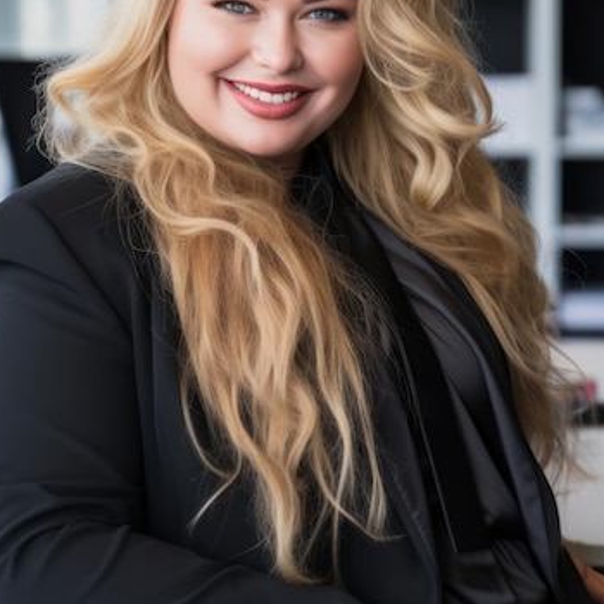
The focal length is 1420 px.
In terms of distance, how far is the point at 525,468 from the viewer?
1.38m

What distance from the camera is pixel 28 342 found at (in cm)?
118

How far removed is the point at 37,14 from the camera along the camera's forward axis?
11.4m

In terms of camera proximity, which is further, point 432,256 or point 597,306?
point 597,306

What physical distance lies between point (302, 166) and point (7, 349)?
476mm

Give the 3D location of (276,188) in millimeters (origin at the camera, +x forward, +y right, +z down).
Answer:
(1422, -25, -113)

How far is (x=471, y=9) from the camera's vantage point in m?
4.86

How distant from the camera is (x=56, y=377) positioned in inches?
46.3

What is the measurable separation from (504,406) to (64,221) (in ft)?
1.53

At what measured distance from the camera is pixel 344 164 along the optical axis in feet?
5.12

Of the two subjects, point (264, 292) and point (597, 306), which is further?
point (597, 306)

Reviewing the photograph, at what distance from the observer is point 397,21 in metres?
1.38

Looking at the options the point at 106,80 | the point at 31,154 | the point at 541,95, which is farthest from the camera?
the point at 541,95

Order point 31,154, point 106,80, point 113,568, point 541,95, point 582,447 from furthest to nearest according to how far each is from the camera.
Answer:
point 541,95
point 31,154
point 582,447
point 106,80
point 113,568

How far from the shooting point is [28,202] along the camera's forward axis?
1242mm

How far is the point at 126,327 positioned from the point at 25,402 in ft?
0.39

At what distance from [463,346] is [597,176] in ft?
12.7

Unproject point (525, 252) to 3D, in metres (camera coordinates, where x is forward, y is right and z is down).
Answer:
(1.62, 0.25, -0.06)

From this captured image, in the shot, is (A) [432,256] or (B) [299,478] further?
(A) [432,256]

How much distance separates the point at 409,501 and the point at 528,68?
3.94 meters

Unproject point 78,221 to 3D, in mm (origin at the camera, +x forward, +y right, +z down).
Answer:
(1247, -197, -71)

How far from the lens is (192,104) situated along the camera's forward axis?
1364mm

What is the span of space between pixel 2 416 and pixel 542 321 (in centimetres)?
69
